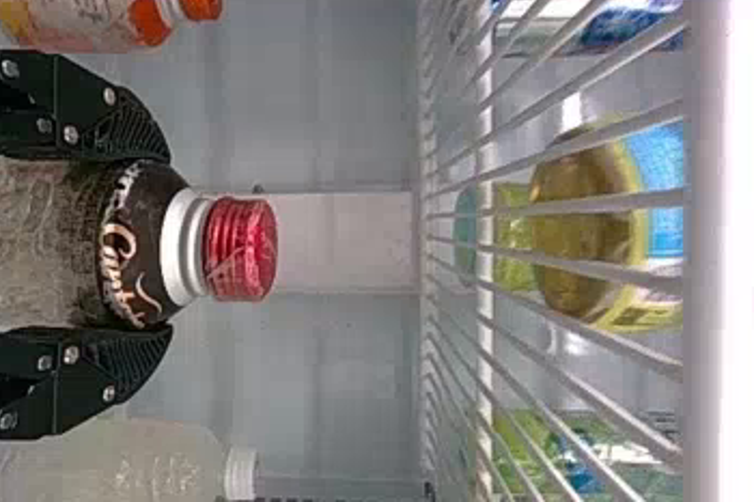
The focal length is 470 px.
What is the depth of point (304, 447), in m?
0.44
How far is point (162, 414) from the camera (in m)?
0.45
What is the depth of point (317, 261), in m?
0.42
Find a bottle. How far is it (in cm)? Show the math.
Position in the image: (136, 459)
Opposite edges: (9, 459), (255, 459)
Size in pixels = 255 - 9 = 246 px
Physical size: about 14.9 cm
Distance = focal length * physical size / size in pixels = 470 * 14.9 / 246 = 28.5 cm
